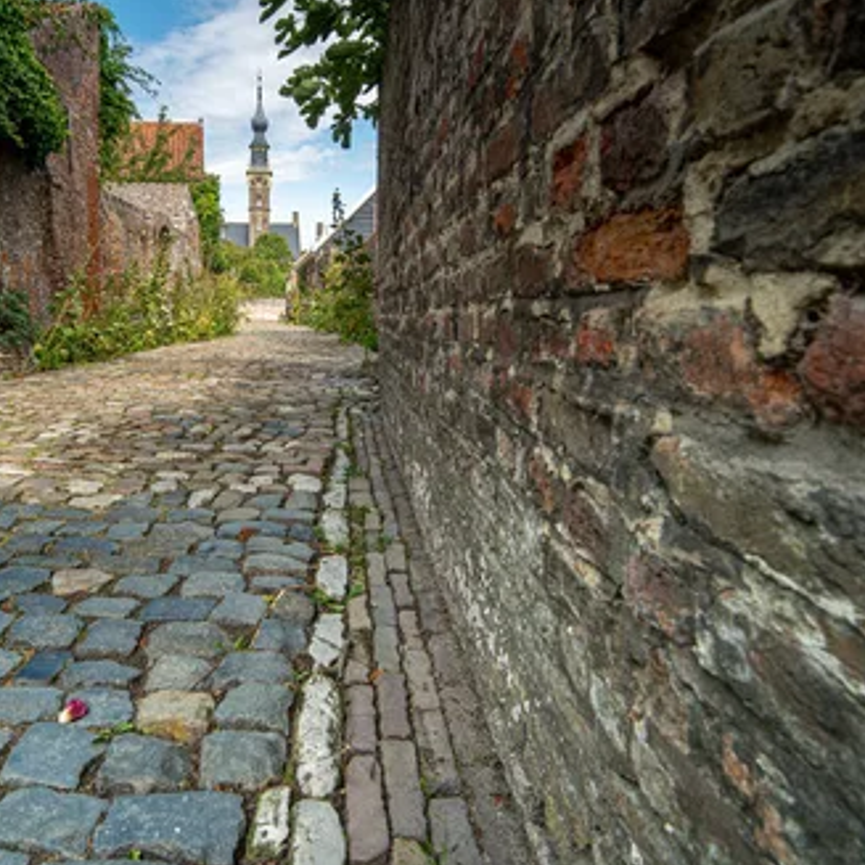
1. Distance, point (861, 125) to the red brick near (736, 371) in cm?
About 15.6 cm
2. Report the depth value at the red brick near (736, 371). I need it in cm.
About 50.1 cm
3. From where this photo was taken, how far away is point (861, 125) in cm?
About 46.4 cm
